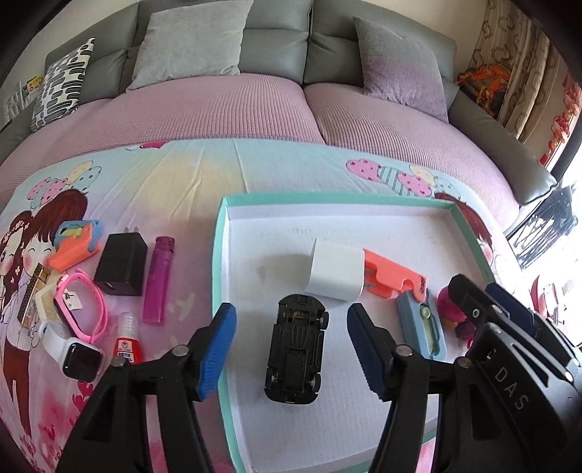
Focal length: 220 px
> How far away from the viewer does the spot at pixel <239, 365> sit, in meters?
About 0.142m from the camera.
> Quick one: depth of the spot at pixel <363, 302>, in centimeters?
Approximately 17.9cm.
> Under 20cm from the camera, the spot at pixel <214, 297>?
yes
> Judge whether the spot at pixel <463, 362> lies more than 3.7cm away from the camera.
yes
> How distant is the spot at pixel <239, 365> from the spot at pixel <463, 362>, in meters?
0.138m
